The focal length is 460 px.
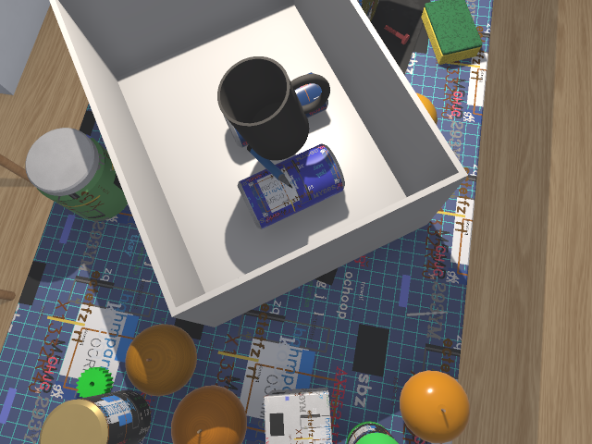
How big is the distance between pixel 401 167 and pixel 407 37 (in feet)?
0.71

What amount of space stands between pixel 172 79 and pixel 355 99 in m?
0.27

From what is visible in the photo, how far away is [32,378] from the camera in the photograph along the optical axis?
22.10 inches

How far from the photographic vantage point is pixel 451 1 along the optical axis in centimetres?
64.7

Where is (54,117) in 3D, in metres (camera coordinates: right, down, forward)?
(-0.851, -0.366, 1.601)

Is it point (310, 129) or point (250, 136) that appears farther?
point (310, 129)

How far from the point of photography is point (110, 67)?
25.50 inches

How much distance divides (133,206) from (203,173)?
19.6 cm

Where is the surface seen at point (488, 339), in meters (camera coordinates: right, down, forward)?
(0.561, 0.340, 1.323)

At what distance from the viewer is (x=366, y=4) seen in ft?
1.96

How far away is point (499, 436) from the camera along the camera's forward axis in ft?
4.11

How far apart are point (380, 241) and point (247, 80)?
0.24m

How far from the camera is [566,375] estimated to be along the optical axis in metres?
1.28

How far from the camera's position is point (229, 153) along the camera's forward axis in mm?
627

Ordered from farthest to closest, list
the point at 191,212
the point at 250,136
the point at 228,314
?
the point at 191,212 > the point at 228,314 > the point at 250,136

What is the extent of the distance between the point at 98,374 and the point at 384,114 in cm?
46.0

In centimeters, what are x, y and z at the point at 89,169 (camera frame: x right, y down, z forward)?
(-23.4, -5.9, 51.5)

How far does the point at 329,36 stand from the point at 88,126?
364 mm

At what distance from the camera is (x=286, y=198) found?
542 millimetres

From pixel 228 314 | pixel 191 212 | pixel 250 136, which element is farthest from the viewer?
pixel 191 212

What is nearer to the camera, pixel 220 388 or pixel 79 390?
pixel 220 388

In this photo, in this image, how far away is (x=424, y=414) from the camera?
18.45 inches
